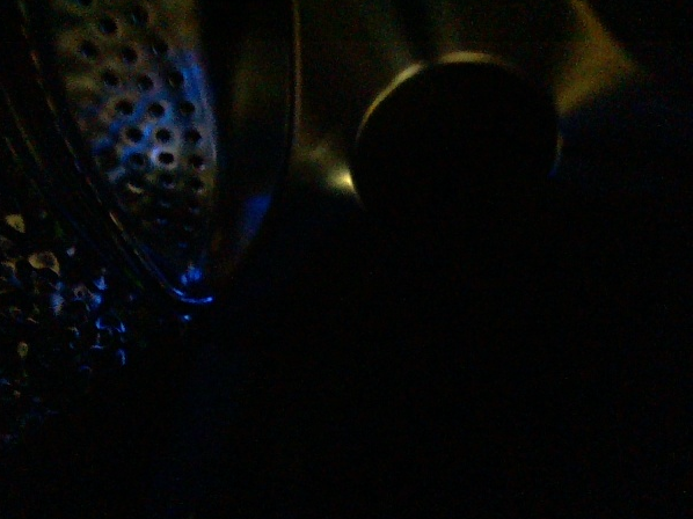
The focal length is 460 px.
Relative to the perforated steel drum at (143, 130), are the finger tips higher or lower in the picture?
lower
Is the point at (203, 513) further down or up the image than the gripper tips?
down
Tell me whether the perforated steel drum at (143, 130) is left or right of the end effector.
left
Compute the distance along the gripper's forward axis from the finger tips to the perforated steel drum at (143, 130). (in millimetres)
203
